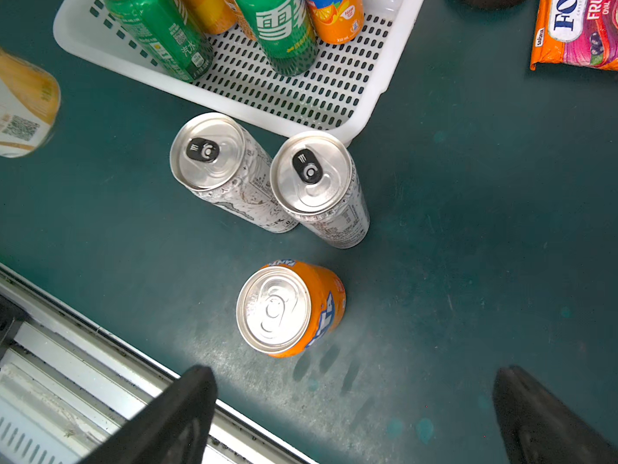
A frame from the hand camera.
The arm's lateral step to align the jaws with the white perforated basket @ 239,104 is 10 cm left.
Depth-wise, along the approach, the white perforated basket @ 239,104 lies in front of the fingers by 21 cm.
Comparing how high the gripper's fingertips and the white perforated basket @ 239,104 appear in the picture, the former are lower.
